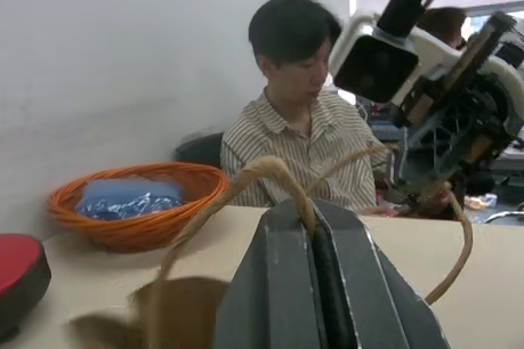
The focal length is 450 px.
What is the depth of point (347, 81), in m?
0.290
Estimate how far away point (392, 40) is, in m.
0.273
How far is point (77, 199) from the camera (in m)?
0.787
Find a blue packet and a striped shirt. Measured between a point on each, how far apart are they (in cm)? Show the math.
Blue packet: pixel (126, 199), depth ≈ 71.6 cm
Striped shirt: pixel (259, 148), depth ≈ 99.1 cm
Difference across the image ≈ 23.8 cm
Depth difference = 99.1 − 71.6 = 27.5 cm
Total distance = √(difference across the image² + depth difference²) = √(23.8² + 27.5²) = 36.4 cm
